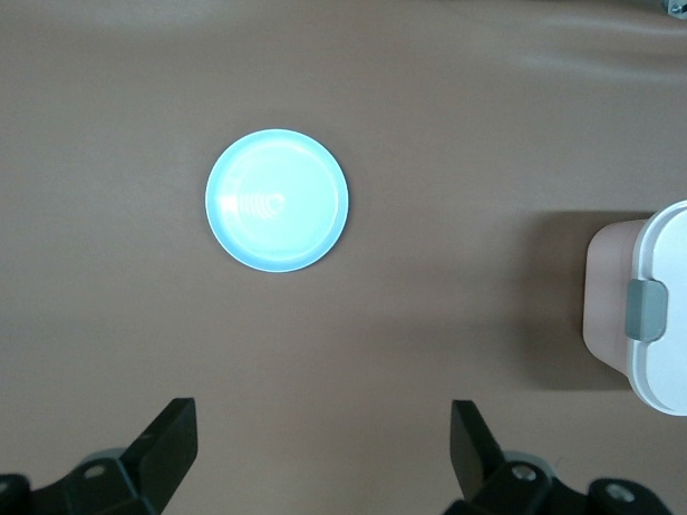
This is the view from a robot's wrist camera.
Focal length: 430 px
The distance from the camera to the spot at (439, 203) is 59 centimeters.
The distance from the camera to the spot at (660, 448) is 63 centimeters.
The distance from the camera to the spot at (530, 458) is 62 centimeters.
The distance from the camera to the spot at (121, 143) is 57 centimeters.
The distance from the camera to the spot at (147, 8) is 56 centimeters.
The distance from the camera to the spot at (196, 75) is 57 centimeters.
